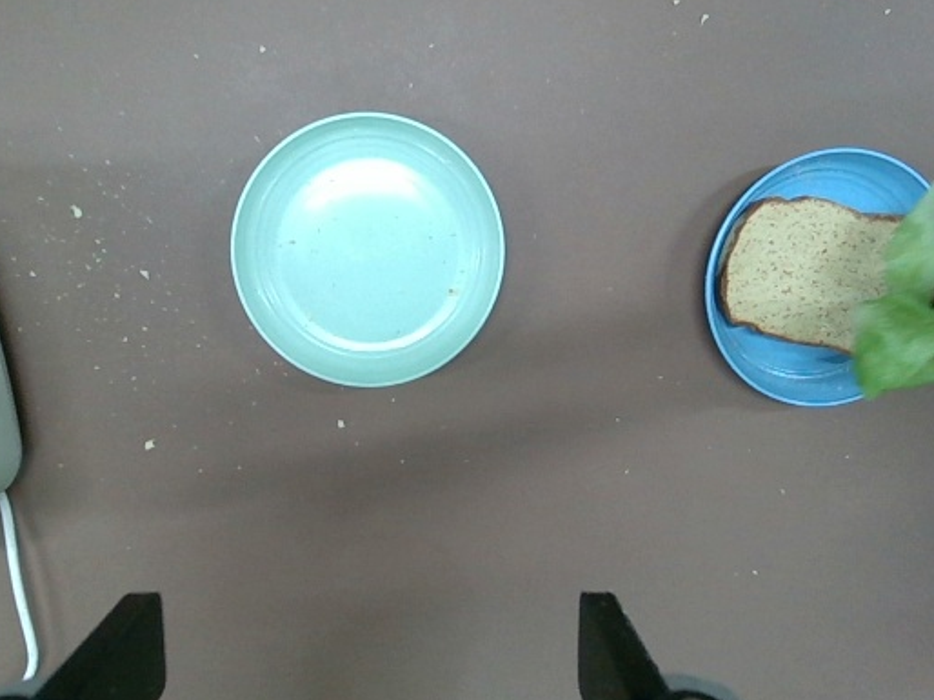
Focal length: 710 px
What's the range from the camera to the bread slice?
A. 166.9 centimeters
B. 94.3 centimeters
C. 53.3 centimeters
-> C
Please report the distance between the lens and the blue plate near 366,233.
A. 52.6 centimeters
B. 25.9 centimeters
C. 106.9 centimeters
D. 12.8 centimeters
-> A
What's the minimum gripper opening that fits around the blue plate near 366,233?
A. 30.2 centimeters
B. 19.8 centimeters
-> B
